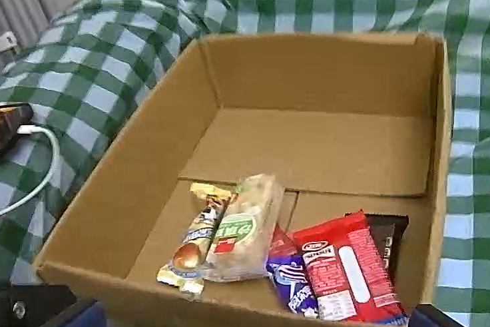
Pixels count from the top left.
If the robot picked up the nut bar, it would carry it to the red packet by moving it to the right in the frame.
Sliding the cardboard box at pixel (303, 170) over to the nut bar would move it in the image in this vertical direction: down.
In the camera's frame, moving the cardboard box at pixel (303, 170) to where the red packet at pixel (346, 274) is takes 0.021m right, 0.082m down and 0.138m back.
